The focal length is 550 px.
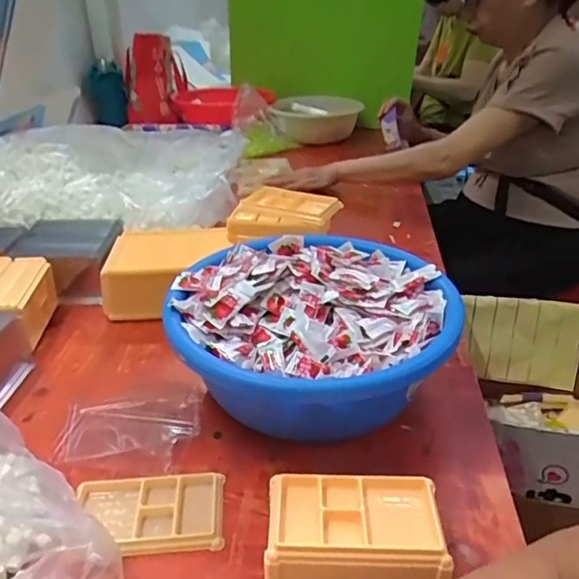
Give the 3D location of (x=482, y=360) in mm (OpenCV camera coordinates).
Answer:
(391, 144, 1104)

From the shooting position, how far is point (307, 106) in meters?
1.589

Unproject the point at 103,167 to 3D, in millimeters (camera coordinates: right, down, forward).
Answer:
(-379, -249, 1116)

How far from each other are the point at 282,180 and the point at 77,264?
56.3 centimetres

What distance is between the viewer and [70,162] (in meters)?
1.044

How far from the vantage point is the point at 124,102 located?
5.084 ft

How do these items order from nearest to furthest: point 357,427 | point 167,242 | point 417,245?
point 357,427, point 167,242, point 417,245

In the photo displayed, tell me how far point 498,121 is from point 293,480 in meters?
0.881

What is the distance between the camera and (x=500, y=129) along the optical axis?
3.583ft

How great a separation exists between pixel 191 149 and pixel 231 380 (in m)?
0.903

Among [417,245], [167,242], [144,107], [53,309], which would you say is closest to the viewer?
[53,309]

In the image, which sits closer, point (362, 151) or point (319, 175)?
point (319, 175)

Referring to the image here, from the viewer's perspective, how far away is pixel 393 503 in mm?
451

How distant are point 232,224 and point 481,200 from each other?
763mm

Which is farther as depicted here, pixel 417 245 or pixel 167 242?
pixel 417 245

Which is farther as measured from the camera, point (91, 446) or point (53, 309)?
point (53, 309)

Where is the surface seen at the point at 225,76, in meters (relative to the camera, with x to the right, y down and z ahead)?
(-0.250, -0.841, 2.151)

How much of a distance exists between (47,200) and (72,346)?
1.076ft

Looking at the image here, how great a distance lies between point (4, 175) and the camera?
96.9 cm

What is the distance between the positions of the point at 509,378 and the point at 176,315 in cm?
78.4

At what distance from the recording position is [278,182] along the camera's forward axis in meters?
1.242

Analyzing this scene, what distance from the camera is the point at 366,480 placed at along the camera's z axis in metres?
0.467

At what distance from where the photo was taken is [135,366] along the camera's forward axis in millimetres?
703
